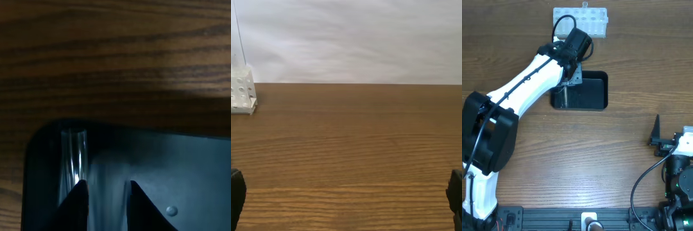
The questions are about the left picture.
What's the along-axis gap between the gripper tips and the black tray at pixel [225, 186]? Give it in cm. Leave out the unit. -> 4.0
Which way is the black tray at pixel [225, 186] from the fingertips, left or right, and how far? Give it in cm. -> 8.3 to the right
